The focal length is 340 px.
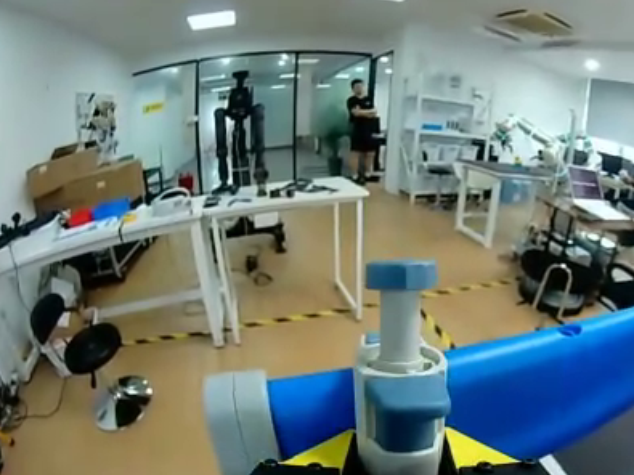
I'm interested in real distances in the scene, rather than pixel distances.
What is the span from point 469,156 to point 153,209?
431.5 centimetres

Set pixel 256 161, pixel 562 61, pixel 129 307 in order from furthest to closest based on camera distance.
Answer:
pixel 562 61, pixel 256 161, pixel 129 307

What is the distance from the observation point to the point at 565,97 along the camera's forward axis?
176.14 inches

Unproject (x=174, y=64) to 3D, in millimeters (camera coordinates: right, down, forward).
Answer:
(-2455, -2872, 4724)

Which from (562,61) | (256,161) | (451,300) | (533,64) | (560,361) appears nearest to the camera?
(560,361)

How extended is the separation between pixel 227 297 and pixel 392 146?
12.511 feet

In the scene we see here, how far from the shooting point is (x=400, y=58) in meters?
4.204

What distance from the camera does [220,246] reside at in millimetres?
1586

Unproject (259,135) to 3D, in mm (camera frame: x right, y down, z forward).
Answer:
(-527, -890, 2859)

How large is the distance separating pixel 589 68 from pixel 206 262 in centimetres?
585.1

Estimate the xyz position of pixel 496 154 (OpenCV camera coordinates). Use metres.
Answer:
(2.581, -1.350, 4.505)

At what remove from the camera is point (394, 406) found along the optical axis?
0.238ft

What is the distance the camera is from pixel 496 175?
102.66 inches

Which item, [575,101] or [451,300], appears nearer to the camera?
[451,300]

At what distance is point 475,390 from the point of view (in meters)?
0.108

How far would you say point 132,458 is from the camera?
1097mm

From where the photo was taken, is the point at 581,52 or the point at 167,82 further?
the point at 167,82

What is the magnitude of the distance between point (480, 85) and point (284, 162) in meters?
3.307

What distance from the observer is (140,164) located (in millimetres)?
3125

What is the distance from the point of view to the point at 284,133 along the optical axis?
5509mm

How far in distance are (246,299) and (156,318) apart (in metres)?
0.653

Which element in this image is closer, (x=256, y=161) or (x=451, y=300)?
(x=451, y=300)

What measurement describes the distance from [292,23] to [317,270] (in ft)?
12.712
